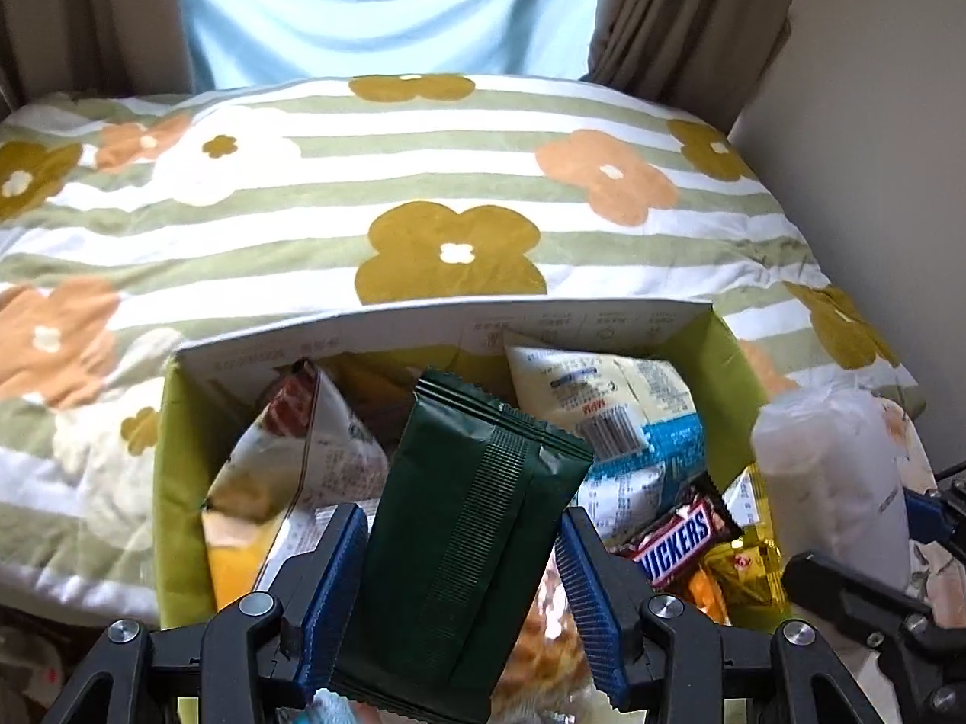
Taking the dark green snack packet as reference, does the open green cardboard box at x=178, y=478 lie to the right or left of it in the picture? Return JSON.
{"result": "left"}
Is the dark green snack packet wider than what fits between fingers that open to 10 centimetres? Return JSON.
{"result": false}
If the robot picked up the open green cardboard box at x=178, y=478 and set it down at the dark green snack packet, would the object move farther from the camera or closer to the camera? Return JSON.
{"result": "closer"}
